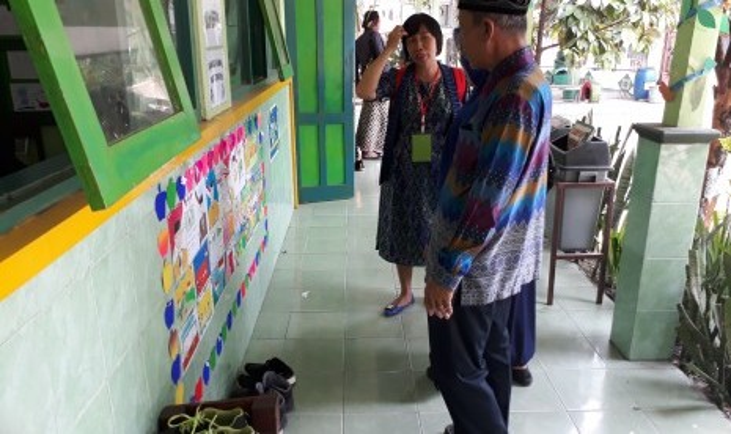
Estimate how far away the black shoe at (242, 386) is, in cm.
227.7
